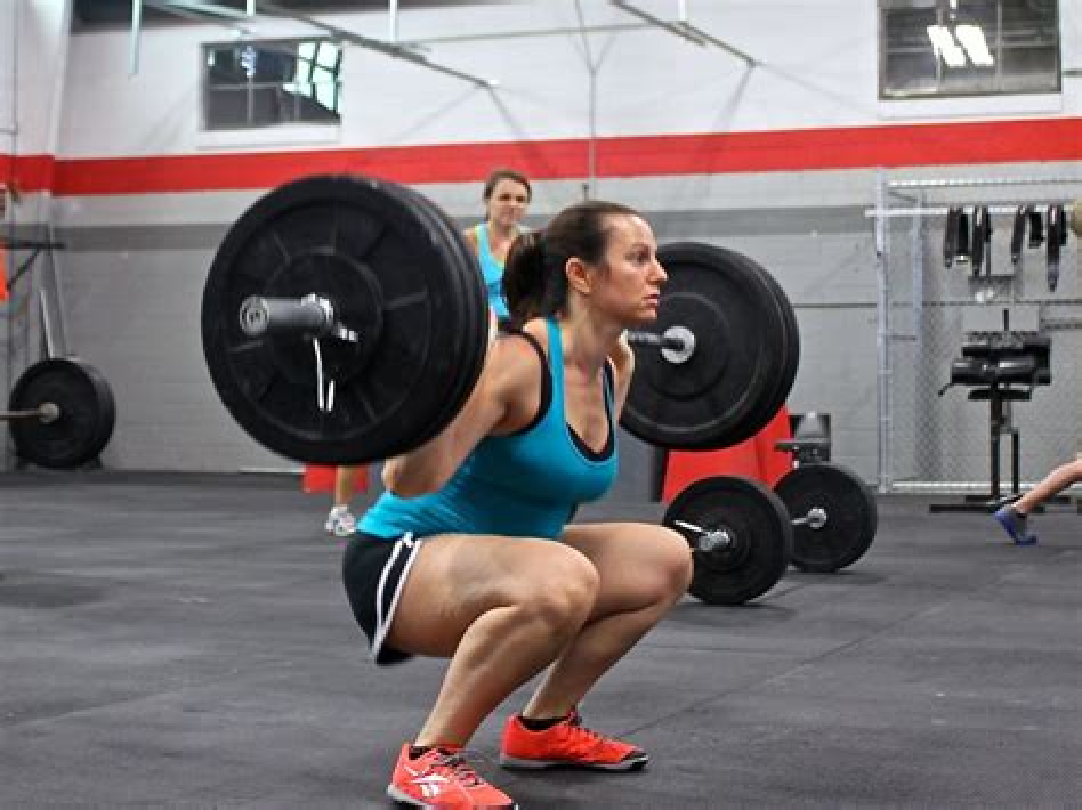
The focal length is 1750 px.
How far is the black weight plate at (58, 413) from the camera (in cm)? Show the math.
Edges: (0, 416), (115, 416)
Physical size ≈ 28.1 cm
Size in the image = 115 − 0 = 115 px
Distance from the camera = focal length × physical size / size in the image = 1750 × 28.1 / 115 = 427.6 cm
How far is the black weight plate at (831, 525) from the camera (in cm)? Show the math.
Edges: (825, 463), (825, 573)
Physical size ≈ 28.8 cm
Size in the image = 573 − 463 = 110 px
Distance from the camera = focal length × physical size / size in the image = 1750 × 28.8 / 110 = 458.2 cm
